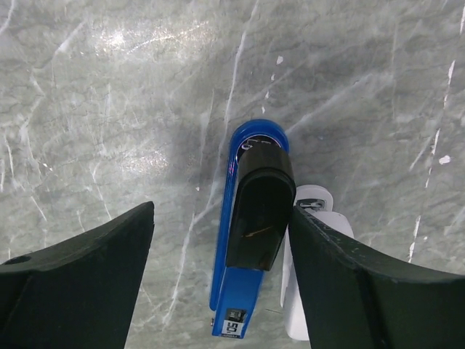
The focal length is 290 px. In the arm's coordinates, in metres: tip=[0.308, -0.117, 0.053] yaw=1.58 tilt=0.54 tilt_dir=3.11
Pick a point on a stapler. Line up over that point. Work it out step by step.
Stapler: at (251, 240)
Spot straight below the gripper: (221, 180)
Gap right in the picture ≈ 0.016 m
Gap up in the picture ≈ -0.010 m
Picture right, in the arm's axes = (cos(yaw), sin(yaw)) = (cos(1.58), sin(1.58)) = (-0.009, 1.000)
Picture up, in the arm's axes = (-sin(yaw), cos(yaw)) = (-1.000, -0.009)
Move = gap right × picture right + gap up × picture up = 0.016 × (-0.009, 1.000) + (-0.010) × (-1.000, -0.009) = (0.010, 0.016) m
New position = tip + move = (0.308, -0.117) + (0.010, 0.016) = (0.318, -0.101) m
Distance to move = √(0.010² + 0.016²) = 0.019 m
Already lined up (within 0.02 m)? 0.019 < 0.02, so yes
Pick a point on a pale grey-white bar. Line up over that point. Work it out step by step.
Pale grey-white bar: at (314, 202)
Spot straight below the gripper: (221, 180)
Gap right in the picture ≈ 0.062 m
Gap up in the picture ≈ -0.013 m
Picture right, in the arm's axes = (cos(yaw), sin(yaw)) = (cos(1.58), sin(1.58)) = (-0.009, 1.000)
Picture up, in the arm's axes = (-sin(yaw), cos(yaw)) = (-1.000, -0.009)
Move = gap right × picture right + gap up × picture up = 0.062 × (-0.009, 1.000) + (-0.013) × (-1.000, -0.009) = (0.012, 0.062) m
New position = tip + move = (0.308, -0.117) + (0.012, 0.062) = (0.320, -0.055) m
Distance to move = √(0.012² + 0.062²) = 0.063 m
Already lined up (within 0.02 m)? 0.063 ≥ 0.02, so no
